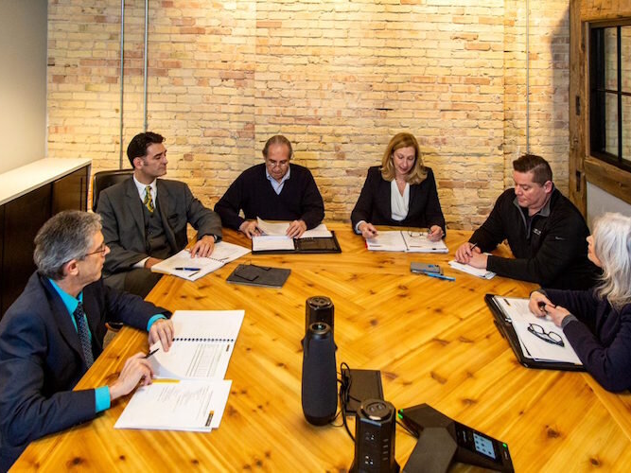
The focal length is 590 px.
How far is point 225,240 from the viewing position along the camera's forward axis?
11.7 ft

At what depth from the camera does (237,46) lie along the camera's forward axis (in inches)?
214

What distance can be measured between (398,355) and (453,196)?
3646mm

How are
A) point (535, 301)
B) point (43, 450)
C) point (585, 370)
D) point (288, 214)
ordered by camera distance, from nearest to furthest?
point (43, 450)
point (585, 370)
point (535, 301)
point (288, 214)

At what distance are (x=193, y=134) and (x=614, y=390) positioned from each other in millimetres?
4508

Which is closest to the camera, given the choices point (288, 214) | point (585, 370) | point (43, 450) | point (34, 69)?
point (43, 450)

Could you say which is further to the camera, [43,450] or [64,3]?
[64,3]

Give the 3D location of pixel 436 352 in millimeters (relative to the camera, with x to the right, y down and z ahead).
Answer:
(441, 422, 2152)

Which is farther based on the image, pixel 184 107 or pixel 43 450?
pixel 184 107

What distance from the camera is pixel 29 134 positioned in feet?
17.5

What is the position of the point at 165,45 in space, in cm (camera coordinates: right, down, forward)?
(-138, -175, 547)

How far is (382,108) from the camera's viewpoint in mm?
5395

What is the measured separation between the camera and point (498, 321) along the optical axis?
238 centimetres

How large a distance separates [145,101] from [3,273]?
222 cm

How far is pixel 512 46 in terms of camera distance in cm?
540

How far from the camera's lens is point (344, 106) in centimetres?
540

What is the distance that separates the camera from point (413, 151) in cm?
396

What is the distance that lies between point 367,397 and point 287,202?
263cm

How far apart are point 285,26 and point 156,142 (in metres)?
2.23

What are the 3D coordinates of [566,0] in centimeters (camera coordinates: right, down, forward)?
(227, -213, 531)

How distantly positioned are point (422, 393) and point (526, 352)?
48 cm

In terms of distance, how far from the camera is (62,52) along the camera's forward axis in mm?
5495

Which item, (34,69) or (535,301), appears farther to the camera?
(34,69)
